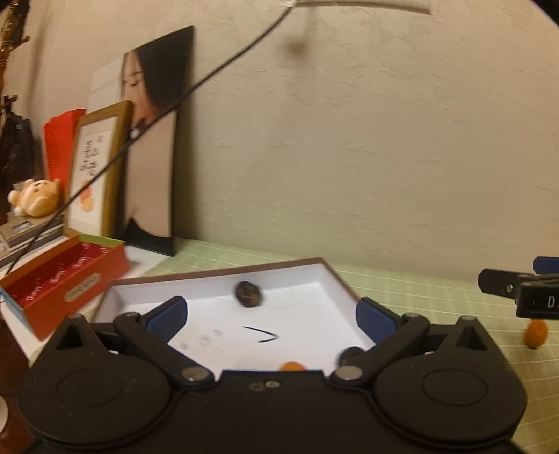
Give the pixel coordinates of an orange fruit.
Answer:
[292,365]

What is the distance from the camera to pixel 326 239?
0.488 m

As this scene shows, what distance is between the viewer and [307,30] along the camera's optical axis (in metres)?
0.348

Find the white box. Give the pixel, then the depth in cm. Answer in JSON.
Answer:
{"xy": [335, 276], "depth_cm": 35.8}

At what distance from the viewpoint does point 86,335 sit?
0.067 meters

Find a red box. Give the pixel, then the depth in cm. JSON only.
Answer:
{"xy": [66, 283], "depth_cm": 29.4}

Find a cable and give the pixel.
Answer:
(209, 74)

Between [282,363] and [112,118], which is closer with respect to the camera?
[282,363]

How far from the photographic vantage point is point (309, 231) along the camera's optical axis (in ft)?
1.619

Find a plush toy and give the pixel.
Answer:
(34, 200)

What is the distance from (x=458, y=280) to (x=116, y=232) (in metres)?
0.746

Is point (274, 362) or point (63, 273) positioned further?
point (63, 273)

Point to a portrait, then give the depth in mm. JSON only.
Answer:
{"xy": [153, 139], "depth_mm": 463}

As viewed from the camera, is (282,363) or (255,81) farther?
(255,81)

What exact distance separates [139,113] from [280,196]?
36.4cm

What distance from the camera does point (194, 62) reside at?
436 millimetres

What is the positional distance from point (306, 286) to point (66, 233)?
2.198ft

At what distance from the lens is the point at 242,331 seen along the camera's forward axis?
0.309 meters

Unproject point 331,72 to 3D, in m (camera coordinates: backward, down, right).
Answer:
(-0.370, -0.281, 0.096)

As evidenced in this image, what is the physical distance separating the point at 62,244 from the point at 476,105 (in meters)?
0.844

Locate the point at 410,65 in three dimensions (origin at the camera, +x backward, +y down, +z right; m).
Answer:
(-0.318, -0.287, 0.226)

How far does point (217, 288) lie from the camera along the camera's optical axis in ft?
1.213

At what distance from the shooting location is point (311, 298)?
0.375 m
